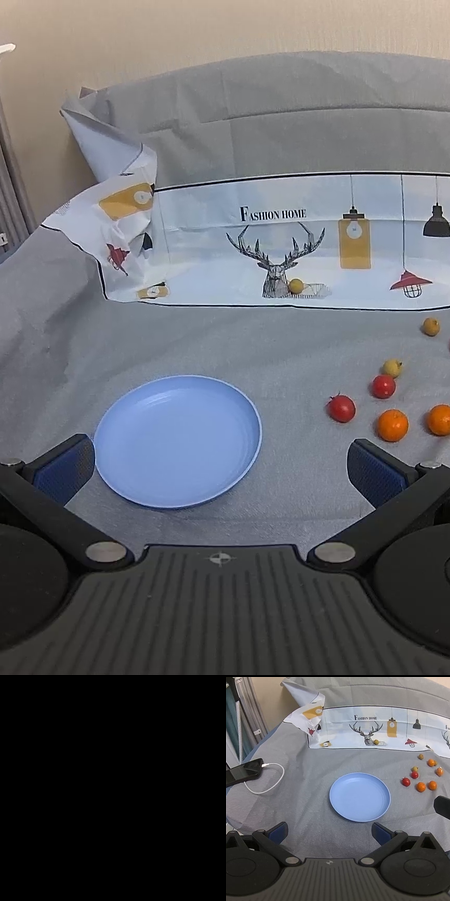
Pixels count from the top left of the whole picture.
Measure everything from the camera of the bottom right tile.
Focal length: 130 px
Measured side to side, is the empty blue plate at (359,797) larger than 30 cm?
no
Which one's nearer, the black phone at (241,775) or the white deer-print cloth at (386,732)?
That would be the black phone.
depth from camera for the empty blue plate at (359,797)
Close to 41.1 cm.
